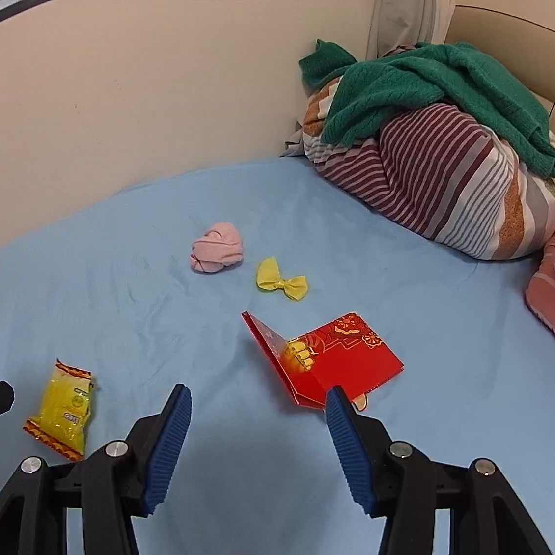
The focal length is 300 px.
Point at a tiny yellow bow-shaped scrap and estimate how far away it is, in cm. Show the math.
Location: (267, 278)
Edge pixels: (258, 267), (304, 295)
Apparent size = sqrt((304 - 258)^2 + (295 - 267)^2) = 54 px
Real size: about 6.5 cm
Distance from the camera = focal length * real size / apparent size = 300 * 6.5 / 54 = 36.1 cm
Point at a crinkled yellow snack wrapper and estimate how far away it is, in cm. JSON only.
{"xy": [63, 417], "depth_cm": 21.3}
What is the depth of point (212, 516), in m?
0.189
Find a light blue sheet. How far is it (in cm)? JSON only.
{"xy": [259, 544], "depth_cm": 17.5}
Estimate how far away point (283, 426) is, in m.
0.240
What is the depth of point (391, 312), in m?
0.326
